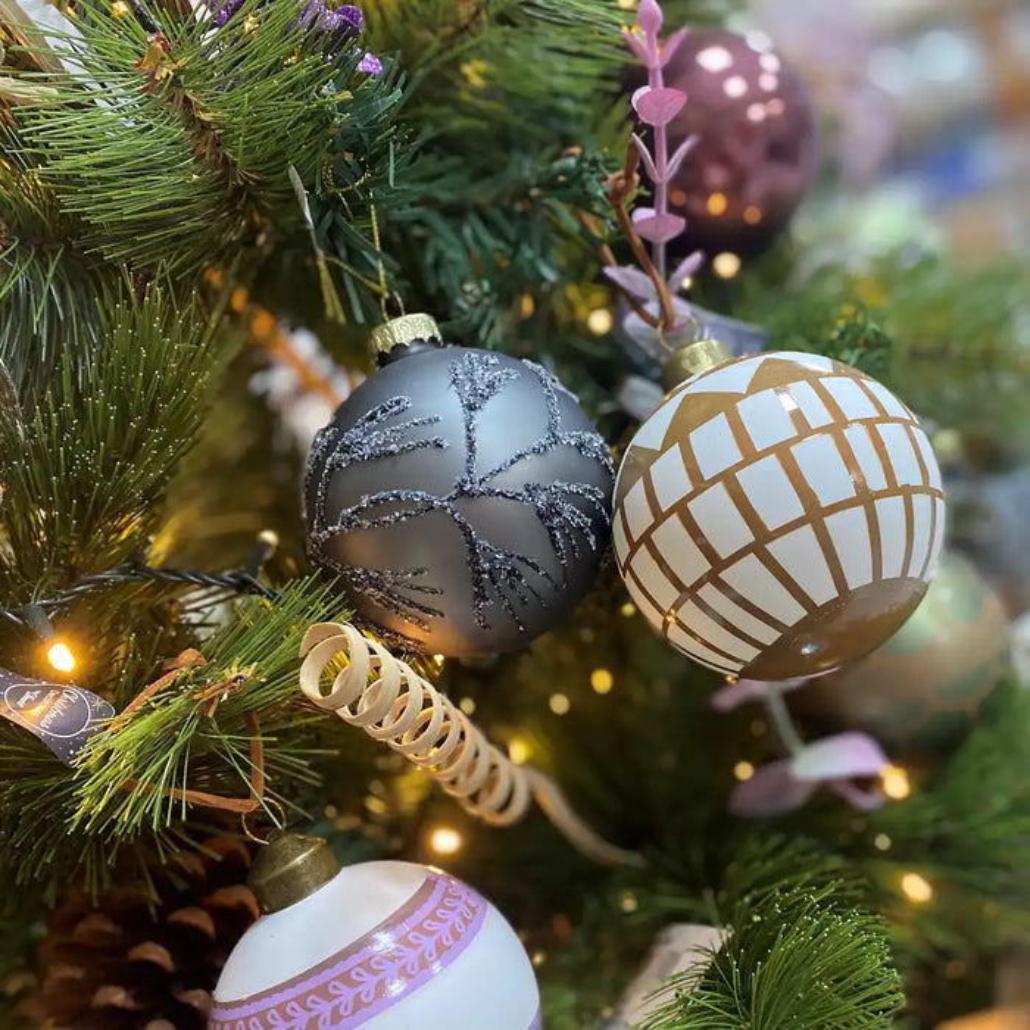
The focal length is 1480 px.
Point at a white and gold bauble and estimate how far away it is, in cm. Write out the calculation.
Position in the image: (779, 515)
Endpoints: (661, 630), (893, 398)
Size in the image = √((893 − 661)² + (630 − 398)²) = 328 px
Real size ≈ 8.3 cm
Distance = focal length × real size / size in the image = 1480 × 8.3 / 328 = 37.5 cm
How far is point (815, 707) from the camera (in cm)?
49.8
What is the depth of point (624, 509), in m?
0.390
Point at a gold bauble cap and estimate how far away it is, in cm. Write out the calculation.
Position in the image: (290, 870)
Endpoints: (253, 890), (330, 848)
Size in the image = √((330 − 253)² + (890 − 848)²) = 88 px
Real size ≈ 2.3 cm
Distance = focal length × real size / size in the image = 1480 × 2.3 / 88 = 38.7 cm
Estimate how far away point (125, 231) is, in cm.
40.1
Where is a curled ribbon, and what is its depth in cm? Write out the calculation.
Position in the image: (436, 734)
Endpoints: (303, 640), (639, 864)
Size in the image = √((639 − 303)² + (864 − 640)²) = 404 px
Real size ≈ 10.6 cm
Distance = focal length × real size / size in the image = 1480 × 10.6 / 404 = 38.8 cm
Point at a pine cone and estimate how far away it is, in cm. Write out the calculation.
Position in the image: (144, 946)
Endpoints: (33, 1020), (247, 867)
Size in the image = √((247 − 33)² + (1020 − 867)²) = 263 px
Real size ≈ 7.9 cm
Distance = focal length × real size / size in the image = 1480 × 7.9 / 263 = 44.5 cm
